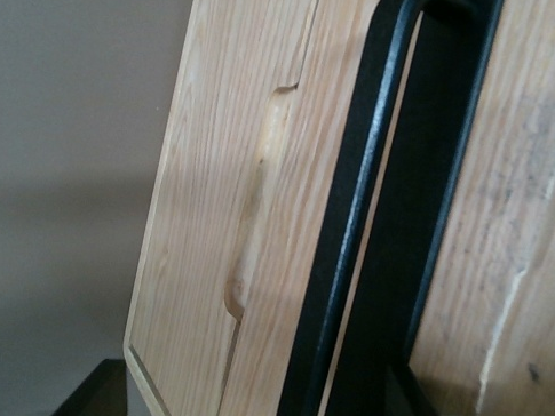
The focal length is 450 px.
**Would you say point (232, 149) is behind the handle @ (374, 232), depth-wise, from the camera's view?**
Yes.

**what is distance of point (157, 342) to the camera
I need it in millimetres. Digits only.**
313

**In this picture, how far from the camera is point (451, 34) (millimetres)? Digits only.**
136

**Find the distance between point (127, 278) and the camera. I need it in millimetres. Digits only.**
366

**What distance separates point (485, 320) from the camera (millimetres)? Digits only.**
123

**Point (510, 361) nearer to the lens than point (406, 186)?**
Yes.

